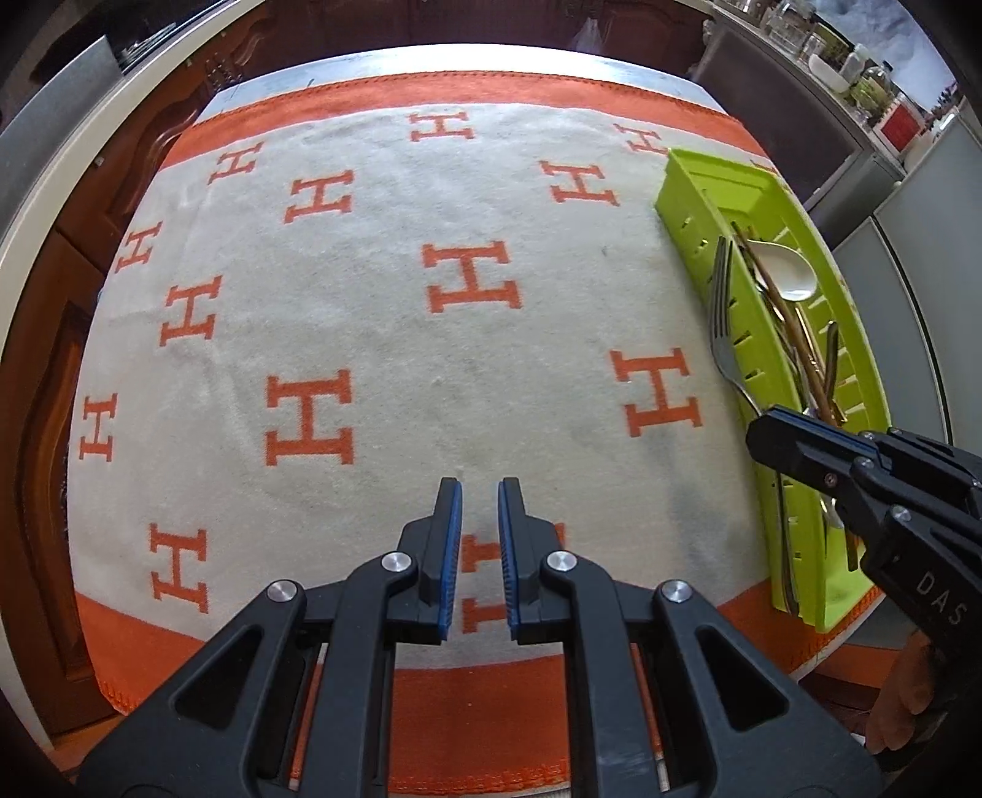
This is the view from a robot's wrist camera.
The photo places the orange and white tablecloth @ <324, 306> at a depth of 18.2 cm.
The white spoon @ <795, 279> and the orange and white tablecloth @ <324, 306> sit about 29.6 cm from each other.
